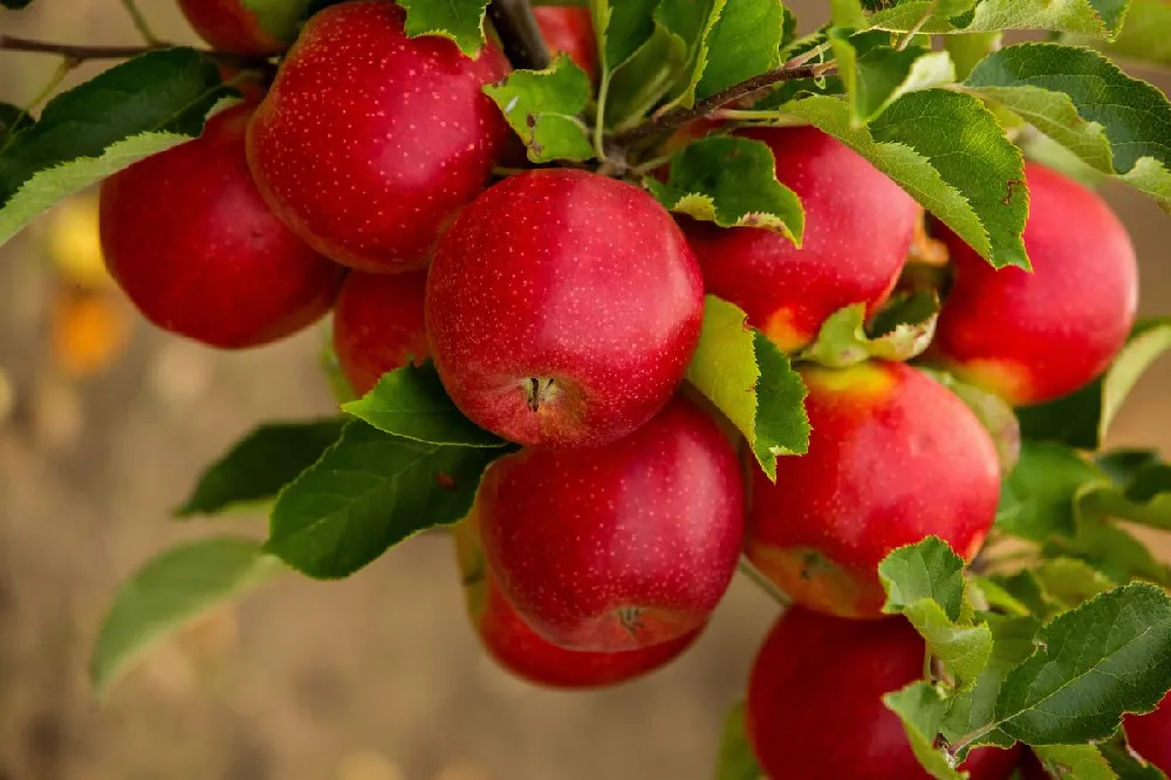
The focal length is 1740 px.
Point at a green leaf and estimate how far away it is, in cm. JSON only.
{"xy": [943, 164], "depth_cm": 44.9}
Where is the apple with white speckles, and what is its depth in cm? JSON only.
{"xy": [563, 309], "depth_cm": 44.8}
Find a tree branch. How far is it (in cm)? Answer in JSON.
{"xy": [719, 102], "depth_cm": 45.7}
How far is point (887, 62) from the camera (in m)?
0.418
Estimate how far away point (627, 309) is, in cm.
45.2
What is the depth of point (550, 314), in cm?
44.8
